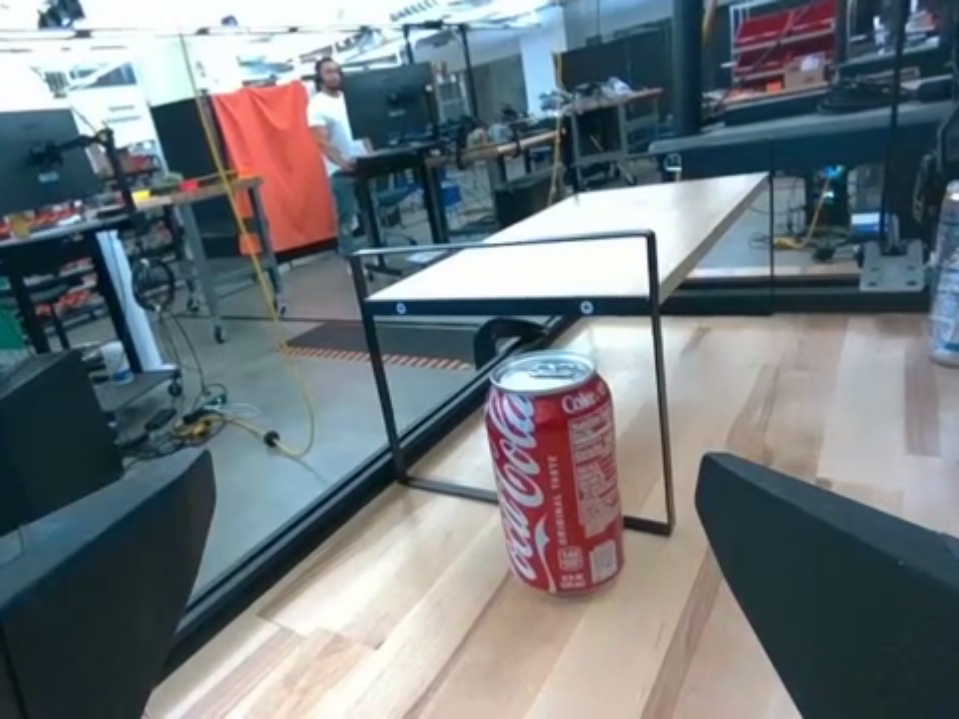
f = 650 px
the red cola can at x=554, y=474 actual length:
13 cm
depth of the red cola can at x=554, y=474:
32 cm
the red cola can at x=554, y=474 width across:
6 cm
